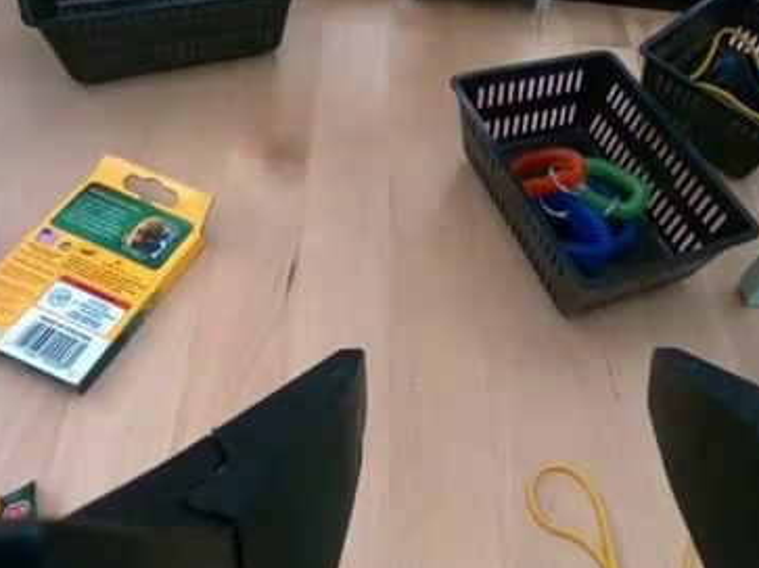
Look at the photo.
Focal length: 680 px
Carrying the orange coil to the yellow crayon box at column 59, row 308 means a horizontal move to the left in the frame.
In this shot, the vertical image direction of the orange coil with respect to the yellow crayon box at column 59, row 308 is up.
